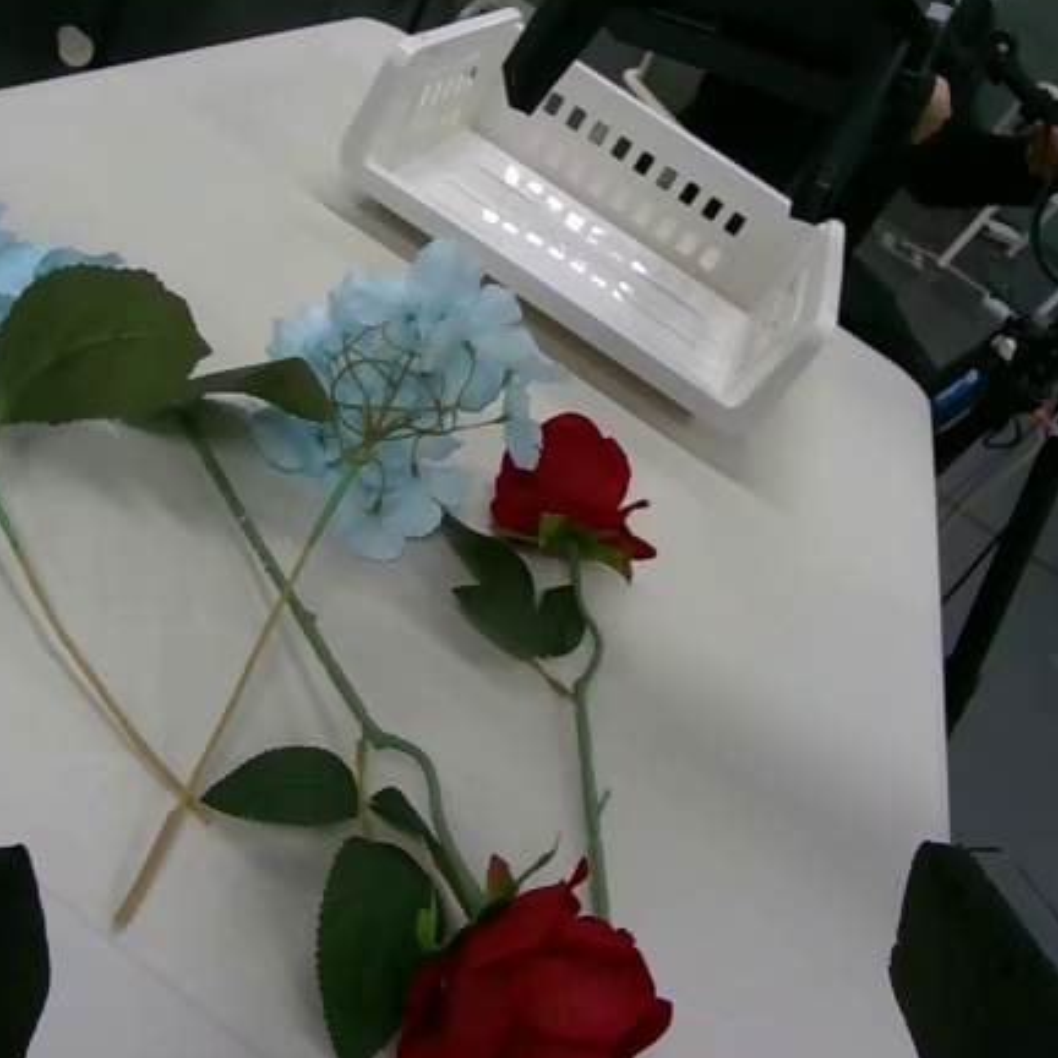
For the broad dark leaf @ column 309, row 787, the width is 2.7 centimetres.
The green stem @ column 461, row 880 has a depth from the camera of 35.9 centimetres.
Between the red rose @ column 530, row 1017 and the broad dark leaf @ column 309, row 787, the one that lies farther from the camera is the broad dark leaf.
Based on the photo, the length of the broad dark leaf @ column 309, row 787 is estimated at 5.3 centimetres.
